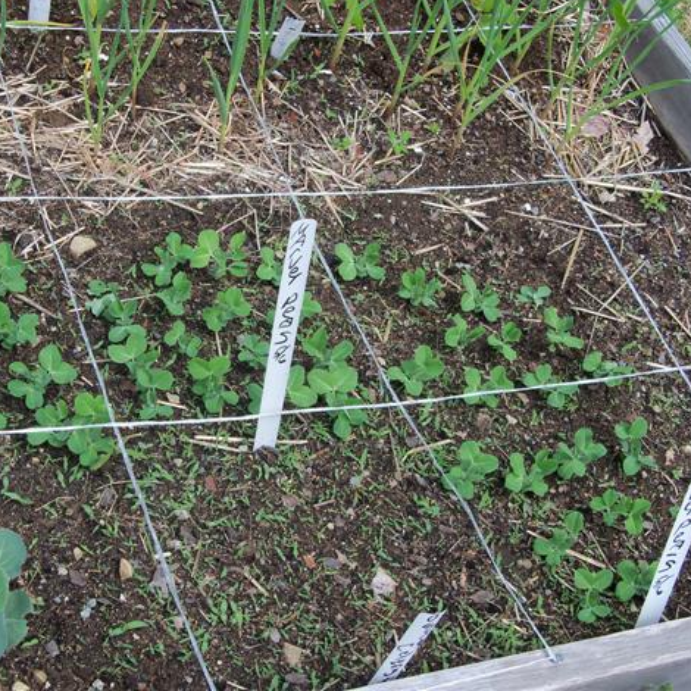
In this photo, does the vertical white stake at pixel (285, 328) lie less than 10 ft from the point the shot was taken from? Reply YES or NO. YES
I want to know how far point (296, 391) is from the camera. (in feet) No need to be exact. Close to 6 ft.
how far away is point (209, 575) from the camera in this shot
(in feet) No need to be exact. The camera is 6 ft from point (209, 575).
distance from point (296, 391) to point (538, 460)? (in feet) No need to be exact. Estimated: 1 ft.
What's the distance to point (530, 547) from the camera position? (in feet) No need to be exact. 6 ft.
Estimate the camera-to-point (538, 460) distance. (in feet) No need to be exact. Maybe 6 ft.
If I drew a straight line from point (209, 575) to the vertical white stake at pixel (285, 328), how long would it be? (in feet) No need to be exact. About 1 ft apart.
